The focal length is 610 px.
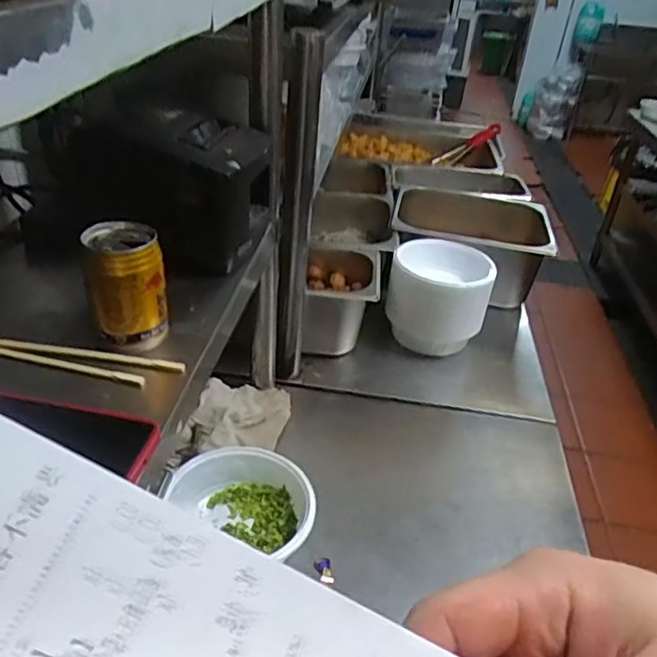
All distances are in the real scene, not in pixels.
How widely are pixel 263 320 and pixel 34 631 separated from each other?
2.390 feet

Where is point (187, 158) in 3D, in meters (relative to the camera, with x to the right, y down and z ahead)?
(-0.136, -0.163, 0.588)

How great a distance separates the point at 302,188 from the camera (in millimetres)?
848

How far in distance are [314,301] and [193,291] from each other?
36.3cm

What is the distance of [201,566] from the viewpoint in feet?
0.467

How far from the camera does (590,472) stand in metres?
1.878

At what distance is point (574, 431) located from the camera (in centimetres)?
198.0

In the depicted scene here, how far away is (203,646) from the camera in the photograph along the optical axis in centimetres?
13.9

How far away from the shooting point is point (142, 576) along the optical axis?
136 mm

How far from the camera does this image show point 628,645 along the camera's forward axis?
169 mm

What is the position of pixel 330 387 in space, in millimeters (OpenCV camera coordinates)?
(3, 92, 962)

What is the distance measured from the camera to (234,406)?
82.9 cm

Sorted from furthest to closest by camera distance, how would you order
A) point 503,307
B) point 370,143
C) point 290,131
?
1. point 370,143
2. point 503,307
3. point 290,131

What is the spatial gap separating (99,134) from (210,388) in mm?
357

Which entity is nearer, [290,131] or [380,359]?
[290,131]

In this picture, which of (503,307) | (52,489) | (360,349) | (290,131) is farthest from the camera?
(503,307)

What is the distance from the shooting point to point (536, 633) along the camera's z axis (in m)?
0.175

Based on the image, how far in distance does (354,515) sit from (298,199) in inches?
16.62

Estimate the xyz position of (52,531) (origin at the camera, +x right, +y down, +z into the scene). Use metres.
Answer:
(-0.059, 0.043, 0.130)

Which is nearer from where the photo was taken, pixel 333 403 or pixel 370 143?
pixel 333 403

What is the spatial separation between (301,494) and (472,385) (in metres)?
0.444

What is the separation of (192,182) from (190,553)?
512 millimetres

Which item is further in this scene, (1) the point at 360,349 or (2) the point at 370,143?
(2) the point at 370,143
